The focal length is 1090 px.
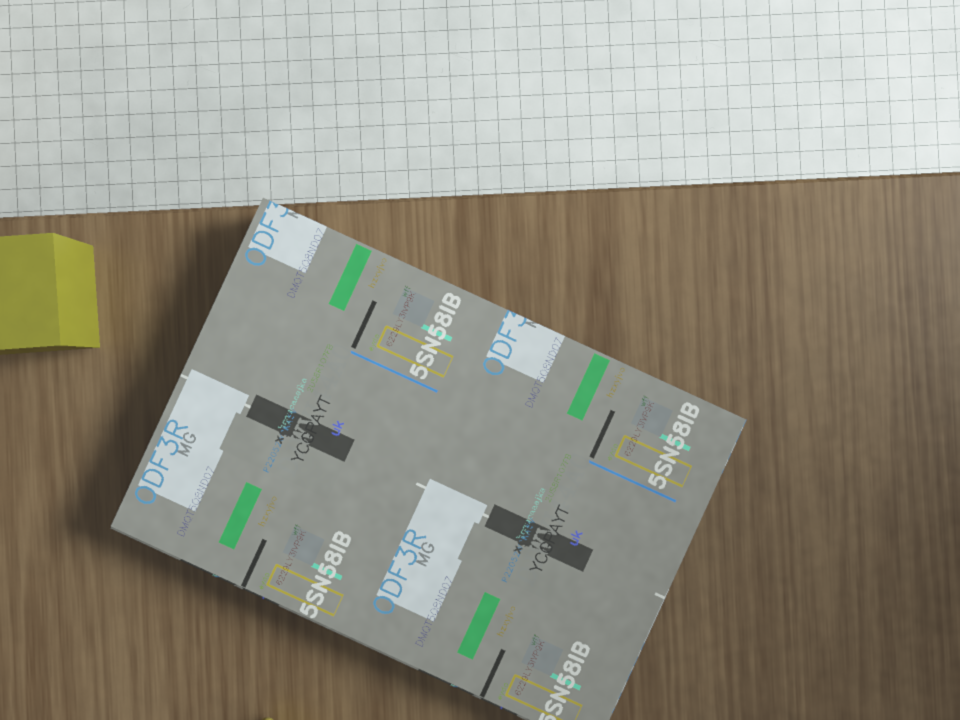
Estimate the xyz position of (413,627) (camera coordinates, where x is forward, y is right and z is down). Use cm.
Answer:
(41.8, -2.5, 10.3)

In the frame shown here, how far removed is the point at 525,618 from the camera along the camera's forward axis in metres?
0.418

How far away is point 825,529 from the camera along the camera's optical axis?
445 millimetres

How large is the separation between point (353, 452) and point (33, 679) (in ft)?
0.545

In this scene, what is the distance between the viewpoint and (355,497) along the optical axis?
41.8 centimetres

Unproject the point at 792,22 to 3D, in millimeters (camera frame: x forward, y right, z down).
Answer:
(1090, 313, -338)

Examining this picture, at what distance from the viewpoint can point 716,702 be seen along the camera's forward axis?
44.4 cm

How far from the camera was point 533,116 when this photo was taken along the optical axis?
1.089 meters

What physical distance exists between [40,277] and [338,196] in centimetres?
69.7

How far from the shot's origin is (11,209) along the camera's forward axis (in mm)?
1089

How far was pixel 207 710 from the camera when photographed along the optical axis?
44.4 cm

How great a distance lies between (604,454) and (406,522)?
0.264 ft

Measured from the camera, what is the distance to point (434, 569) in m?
0.418

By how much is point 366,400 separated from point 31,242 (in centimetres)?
13.7

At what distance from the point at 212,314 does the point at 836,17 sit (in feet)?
2.874

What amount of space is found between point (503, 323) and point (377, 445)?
67mm

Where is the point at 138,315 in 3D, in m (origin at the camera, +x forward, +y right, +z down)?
(0.446, -0.140, -0.018)

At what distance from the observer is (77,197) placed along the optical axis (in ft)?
3.573
